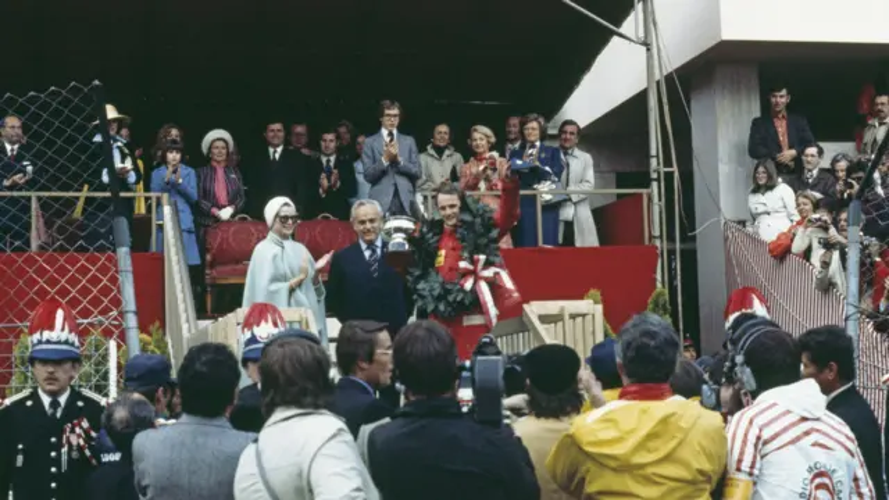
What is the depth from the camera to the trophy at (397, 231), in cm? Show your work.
Edge pixels: (399, 215), (399, 251)
Physical size across the line of sight ≈ 24.3 cm
Size in pixels = 251 - 215 = 36 px
Focal length ≈ 1420 px
Distance = focal length · physical size / size in pixels = 1420 · 24.3 / 36 = 958.5 cm
